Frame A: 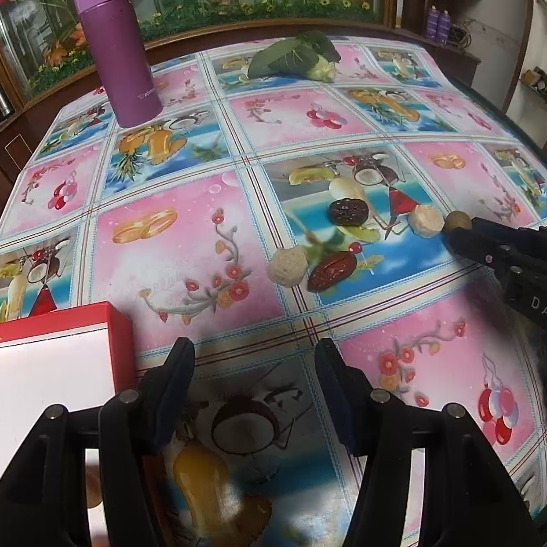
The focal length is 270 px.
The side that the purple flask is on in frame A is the left.
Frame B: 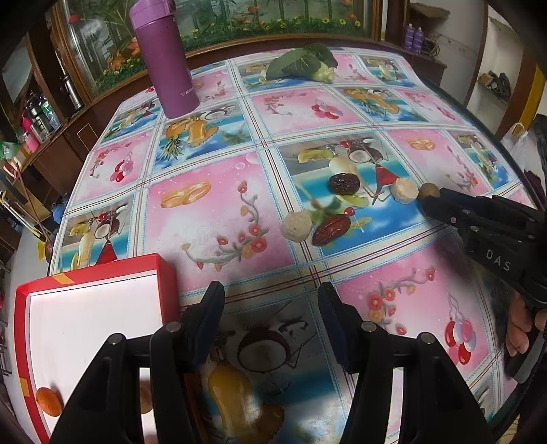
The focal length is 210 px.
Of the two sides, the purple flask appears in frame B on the left.
